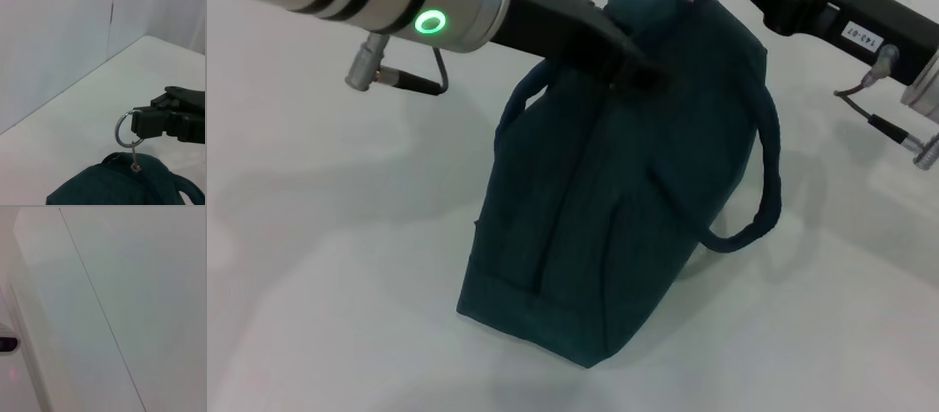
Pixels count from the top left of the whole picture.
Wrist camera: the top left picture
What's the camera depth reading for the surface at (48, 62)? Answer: Looks like 469 mm.
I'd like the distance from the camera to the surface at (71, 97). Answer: Close to 548 mm.
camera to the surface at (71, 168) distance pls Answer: 425 mm.
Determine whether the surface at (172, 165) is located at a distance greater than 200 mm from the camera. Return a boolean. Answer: True
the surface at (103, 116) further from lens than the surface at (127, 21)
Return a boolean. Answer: False
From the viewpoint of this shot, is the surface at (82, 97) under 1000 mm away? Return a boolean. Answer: True
